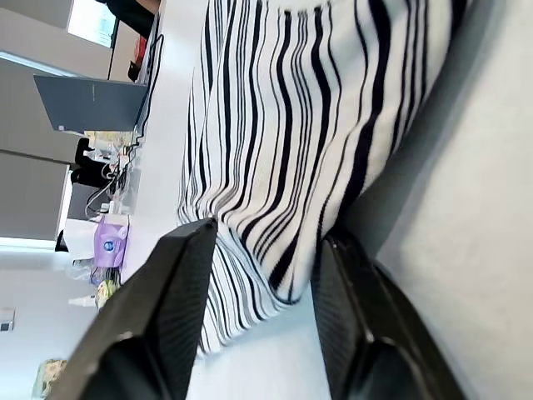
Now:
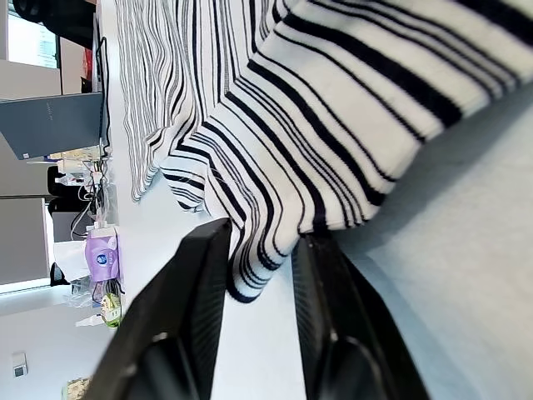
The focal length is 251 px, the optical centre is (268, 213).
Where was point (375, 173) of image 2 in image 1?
moved
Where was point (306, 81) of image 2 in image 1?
moved
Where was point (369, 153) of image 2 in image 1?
moved
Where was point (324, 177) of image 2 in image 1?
moved
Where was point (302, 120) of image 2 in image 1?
moved
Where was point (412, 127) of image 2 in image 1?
moved
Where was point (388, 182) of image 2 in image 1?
moved
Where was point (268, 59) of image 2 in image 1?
moved
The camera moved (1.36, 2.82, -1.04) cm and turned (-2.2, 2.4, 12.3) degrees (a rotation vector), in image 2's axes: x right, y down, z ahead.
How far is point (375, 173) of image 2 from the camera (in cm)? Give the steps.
Match in image 1: it moved, so can't triangulate
Depth ≈ 7.1 cm
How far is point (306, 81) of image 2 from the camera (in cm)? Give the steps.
Match in image 1: it moved, so can't triangulate
Depth ≈ 8.3 cm
